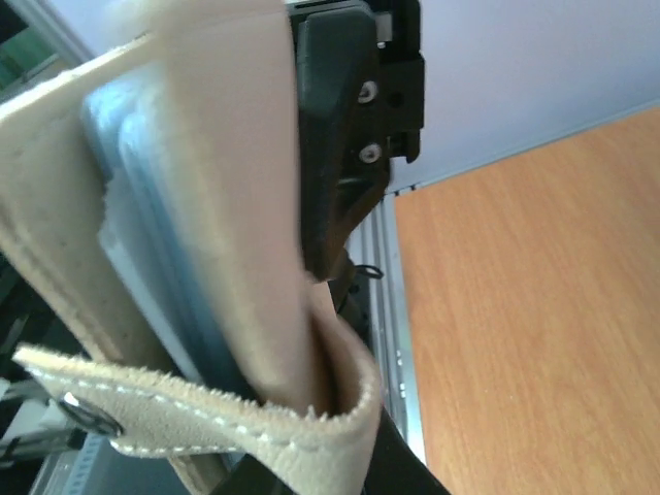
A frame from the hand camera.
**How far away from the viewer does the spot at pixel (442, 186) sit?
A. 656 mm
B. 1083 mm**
A

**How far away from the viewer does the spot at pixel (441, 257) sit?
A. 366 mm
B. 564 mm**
B

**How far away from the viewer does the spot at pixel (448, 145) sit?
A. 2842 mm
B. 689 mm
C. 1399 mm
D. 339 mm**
B

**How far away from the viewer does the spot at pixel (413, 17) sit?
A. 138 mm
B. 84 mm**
A

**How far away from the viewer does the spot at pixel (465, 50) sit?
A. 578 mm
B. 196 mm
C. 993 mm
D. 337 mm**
A

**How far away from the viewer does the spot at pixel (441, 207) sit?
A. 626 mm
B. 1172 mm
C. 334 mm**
A

